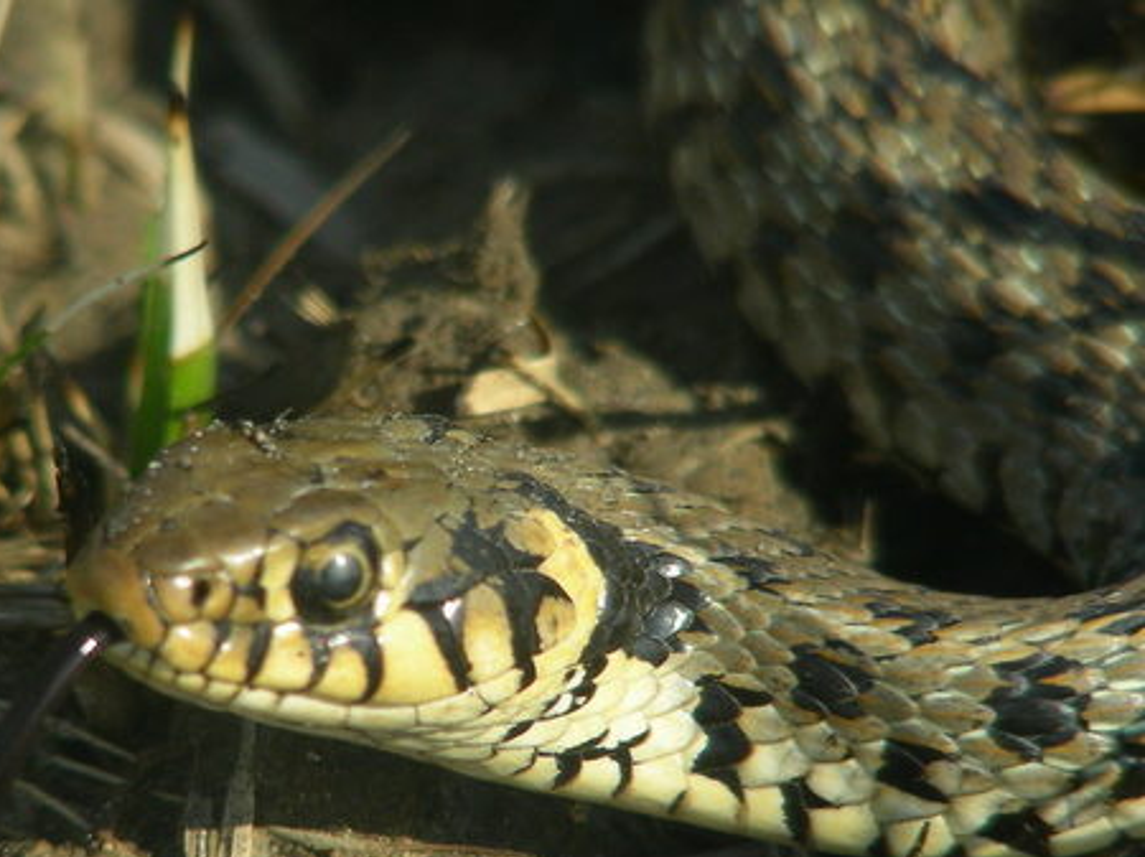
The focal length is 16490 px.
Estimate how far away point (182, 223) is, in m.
1.25
